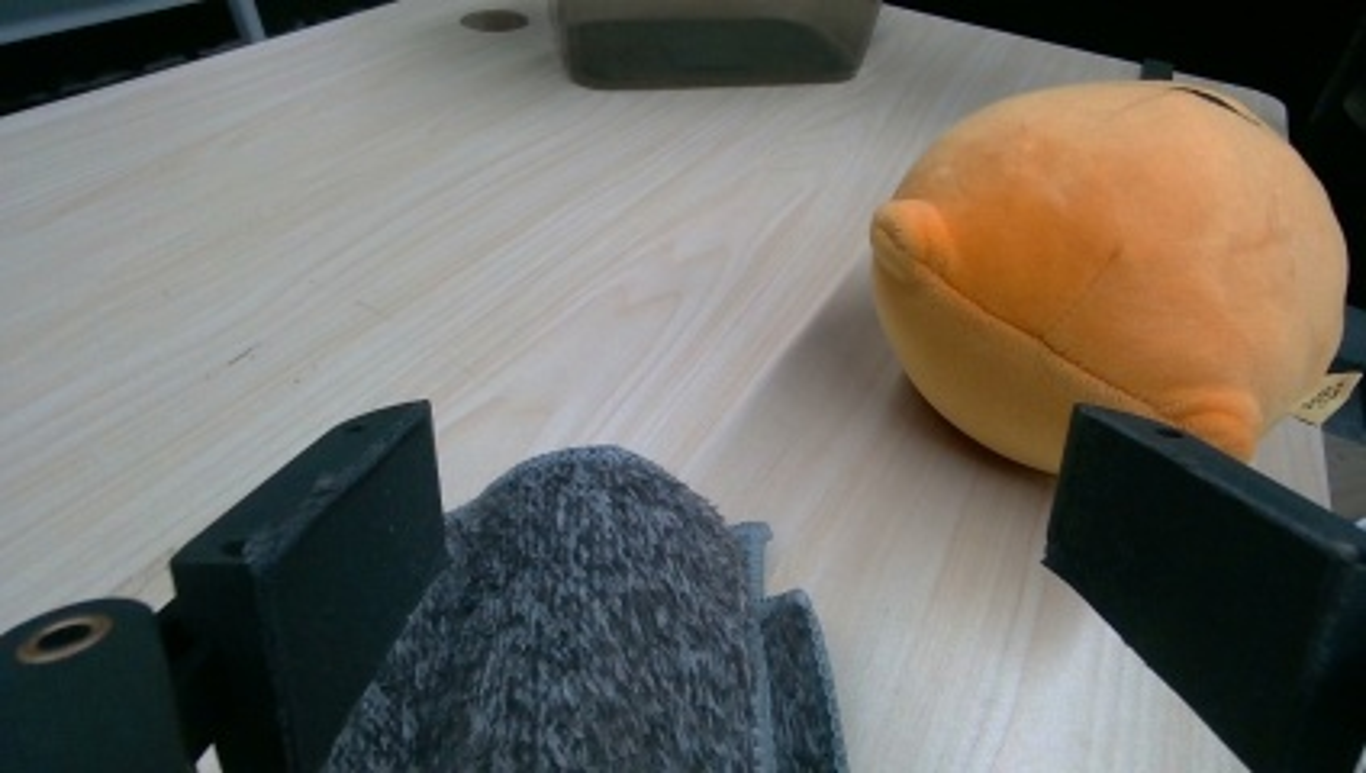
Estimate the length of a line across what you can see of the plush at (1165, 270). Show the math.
Actual span: about 12.6 cm
Edges: (873, 290), (1346, 259)
Span in the image = sqrt((1346 - 873)^2 + (290 - 259)^2) = 474 px
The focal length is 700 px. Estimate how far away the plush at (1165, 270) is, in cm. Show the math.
Depth = focal length * actual span / span in the image = 700 * 12.6 / 474 = 18.6 cm
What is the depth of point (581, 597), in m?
0.141
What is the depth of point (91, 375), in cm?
23.7
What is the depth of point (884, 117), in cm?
42.6
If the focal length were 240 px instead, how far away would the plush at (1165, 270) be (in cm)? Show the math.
Depth = focal length * actual span / span in the image = 240 * 12.6 / 474 = 6.4 cm
